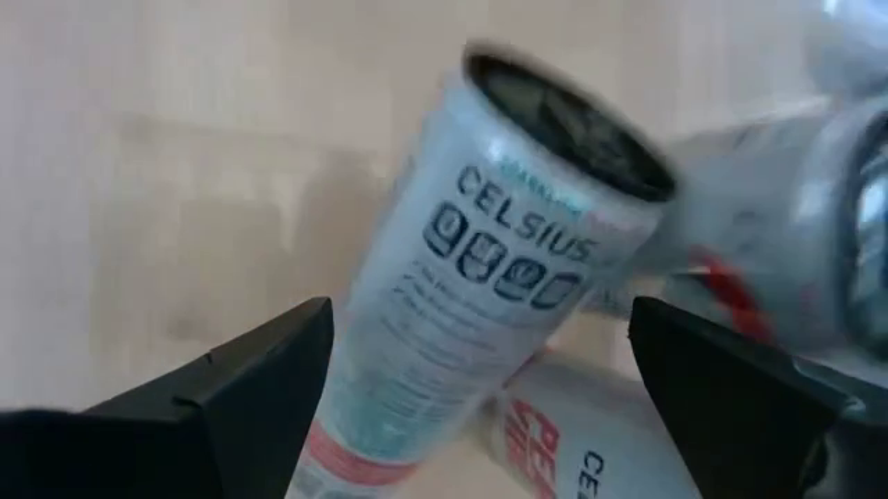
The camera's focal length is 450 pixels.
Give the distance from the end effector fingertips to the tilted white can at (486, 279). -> 0.7 inches.
